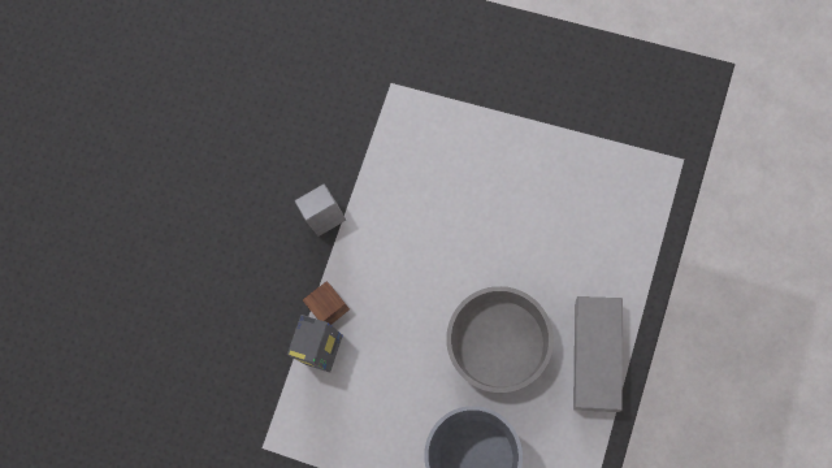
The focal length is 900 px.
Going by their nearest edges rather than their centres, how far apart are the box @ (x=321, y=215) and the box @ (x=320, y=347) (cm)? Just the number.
9
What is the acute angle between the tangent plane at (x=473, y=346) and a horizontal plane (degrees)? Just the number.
0
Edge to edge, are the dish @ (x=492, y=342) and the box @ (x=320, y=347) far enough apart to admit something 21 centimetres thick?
nope
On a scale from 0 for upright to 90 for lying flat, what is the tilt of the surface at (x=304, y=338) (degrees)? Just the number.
90
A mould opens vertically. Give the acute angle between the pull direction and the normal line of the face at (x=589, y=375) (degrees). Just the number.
0
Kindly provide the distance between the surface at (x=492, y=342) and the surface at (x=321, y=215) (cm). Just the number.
19
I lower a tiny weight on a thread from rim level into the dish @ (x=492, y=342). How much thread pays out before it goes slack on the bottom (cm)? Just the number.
3
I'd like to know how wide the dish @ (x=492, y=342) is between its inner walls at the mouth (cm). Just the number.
9
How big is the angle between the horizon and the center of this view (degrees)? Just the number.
74
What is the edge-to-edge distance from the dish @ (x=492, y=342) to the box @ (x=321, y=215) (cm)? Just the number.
14
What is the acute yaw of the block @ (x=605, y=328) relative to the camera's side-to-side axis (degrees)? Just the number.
87
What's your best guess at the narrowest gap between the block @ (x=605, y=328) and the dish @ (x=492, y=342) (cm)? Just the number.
2
